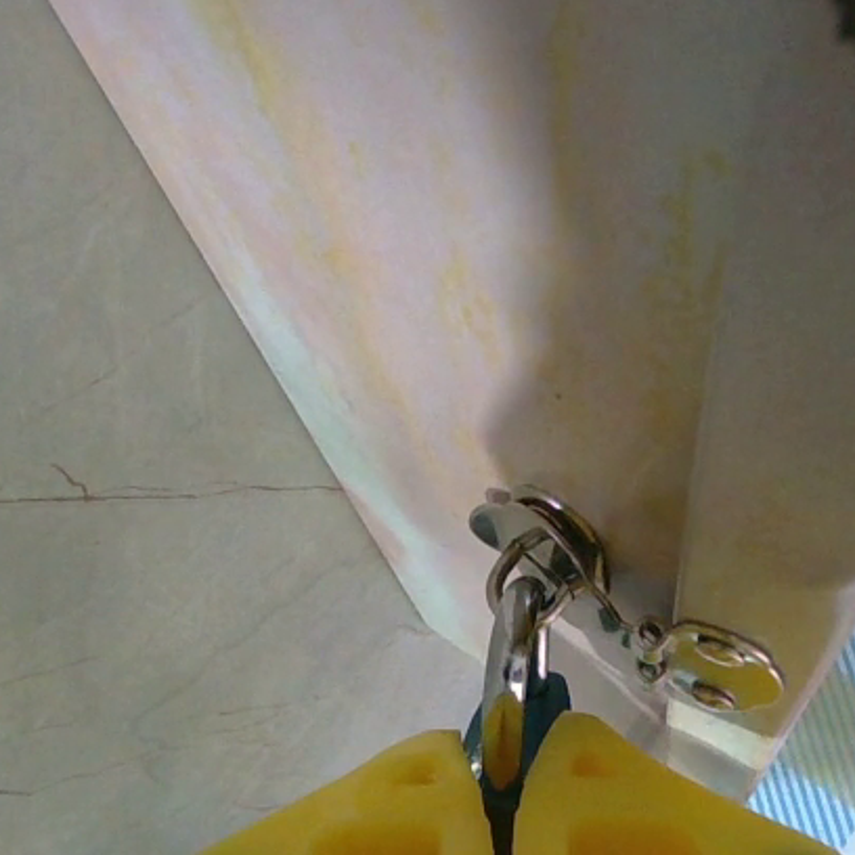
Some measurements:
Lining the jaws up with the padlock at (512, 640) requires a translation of 0cm right and 2cm up.
